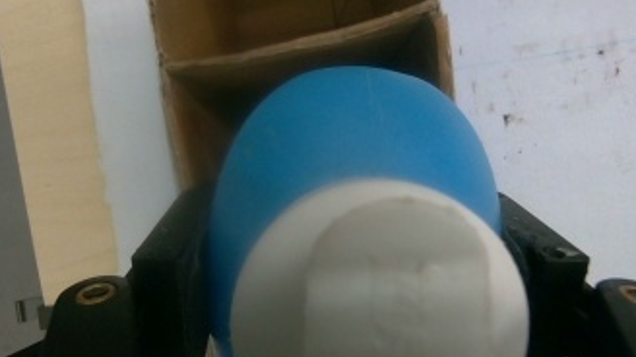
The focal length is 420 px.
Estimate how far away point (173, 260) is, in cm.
7.2
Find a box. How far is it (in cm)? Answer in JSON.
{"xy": [266, 14], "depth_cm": 30.5}
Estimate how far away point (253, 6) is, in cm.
30.5
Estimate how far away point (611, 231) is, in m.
0.29
